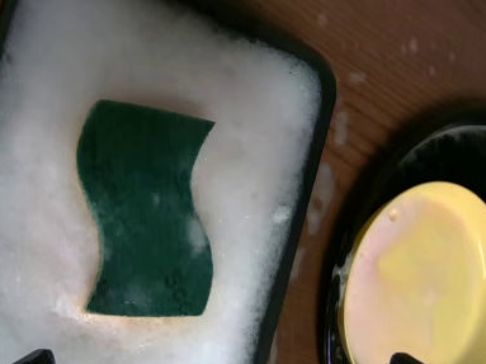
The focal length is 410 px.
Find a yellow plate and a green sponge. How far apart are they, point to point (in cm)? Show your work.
Yellow plate: pixel (428, 286), depth ~ 34.6 cm
Green sponge: pixel (140, 141), depth ~ 22.0 cm
Difference across the image ~ 23.7 cm
Depth difference = 34.6 - 22.0 = 12.6 cm
Total distance = sqrt(difference across the image**2 + depth difference**2) = sqrt(23.7**2 + 12.6**2) = 26.8 cm
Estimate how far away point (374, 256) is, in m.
0.319
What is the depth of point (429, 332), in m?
0.349
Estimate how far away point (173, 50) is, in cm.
23.5
